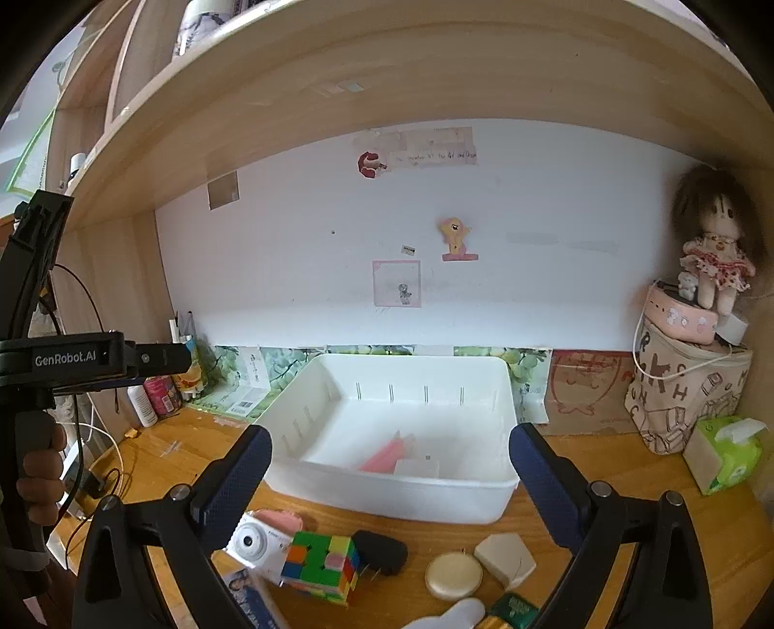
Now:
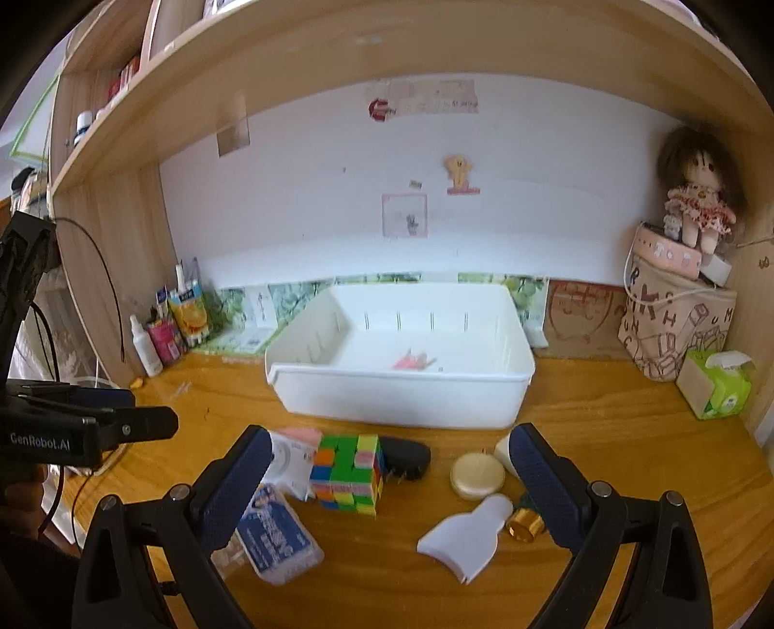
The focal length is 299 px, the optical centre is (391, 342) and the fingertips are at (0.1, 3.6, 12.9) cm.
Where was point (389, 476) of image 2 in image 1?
[364, 571]
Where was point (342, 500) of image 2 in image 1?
[313, 592]
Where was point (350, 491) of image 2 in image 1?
[319, 589]
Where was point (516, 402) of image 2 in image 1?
[502, 505]
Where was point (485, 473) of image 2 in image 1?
[461, 575]
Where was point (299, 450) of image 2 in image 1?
[276, 539]
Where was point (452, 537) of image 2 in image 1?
out of view
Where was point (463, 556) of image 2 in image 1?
out of view
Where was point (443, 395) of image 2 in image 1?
[426, 496]
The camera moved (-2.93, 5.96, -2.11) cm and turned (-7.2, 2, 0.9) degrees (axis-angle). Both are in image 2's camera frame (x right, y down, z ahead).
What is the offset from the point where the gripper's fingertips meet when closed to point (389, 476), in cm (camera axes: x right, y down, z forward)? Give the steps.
In image 1: (364, 571)
Lens distortion: too large to triangulate
Depth: about 27.2 cm
Right of the camera: about -0.2 cm
Down from the camera: about 13.2 cm
Offset = (right, down, depth) - fingertips = (-0.2, 13.2, 27.2) - (0.1, 3.6, 12.9) = (-0.3, 9.6, 14.3) cm
Between the fingers? no
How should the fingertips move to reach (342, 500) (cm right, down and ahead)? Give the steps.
In image 1: (313, 592)
Lens distortion: too large to triangulate
Depth: about 23.3 cm
Right of the camera: about -4.3 cm
Down from the camera: about 13.9 cm
Offset = (right, down, depth) - fingertips = (-4.3, 13.9, 23.3) - (0.1, 3.6, 12.9) = (-4.4, 10.3, 10.4) cm
Between the fingers? no
